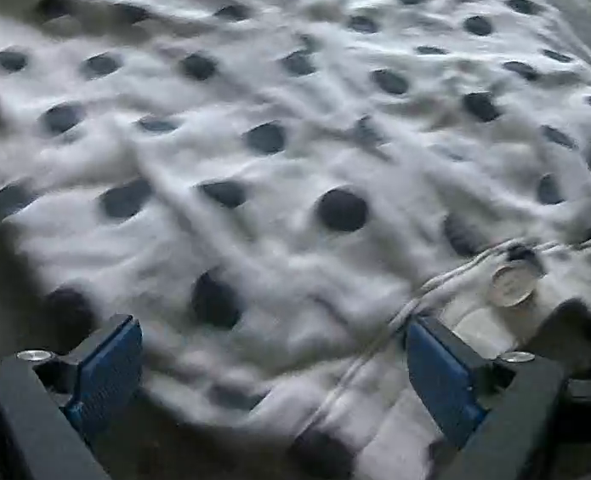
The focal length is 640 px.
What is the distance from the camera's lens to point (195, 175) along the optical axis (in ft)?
0.818

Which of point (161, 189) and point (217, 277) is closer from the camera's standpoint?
point (217, 277)

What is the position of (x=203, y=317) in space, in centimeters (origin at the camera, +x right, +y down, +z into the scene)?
(-2.9, 2.4, 19.8)

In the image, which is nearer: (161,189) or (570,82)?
(161,189)

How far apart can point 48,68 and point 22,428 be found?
0.257 metres

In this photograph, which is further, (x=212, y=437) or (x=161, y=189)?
(x=161, y=189)

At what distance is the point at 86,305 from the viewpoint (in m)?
0.194

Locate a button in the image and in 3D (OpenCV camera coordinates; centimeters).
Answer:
(516, 284), at (8.0, 1.7, 22.0)

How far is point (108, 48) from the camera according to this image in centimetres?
31.1

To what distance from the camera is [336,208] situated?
0.242 meters

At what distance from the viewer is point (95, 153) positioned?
0.250 meters

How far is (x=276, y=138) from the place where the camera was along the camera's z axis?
0.272 m

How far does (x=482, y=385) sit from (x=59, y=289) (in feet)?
0.466

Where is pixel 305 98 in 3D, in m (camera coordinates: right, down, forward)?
(0.005, -0.066, 0.291)

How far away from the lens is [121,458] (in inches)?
7.19

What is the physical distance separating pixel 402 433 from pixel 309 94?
172 millimetres

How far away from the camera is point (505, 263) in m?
0.227

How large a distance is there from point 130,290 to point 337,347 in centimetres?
6.8
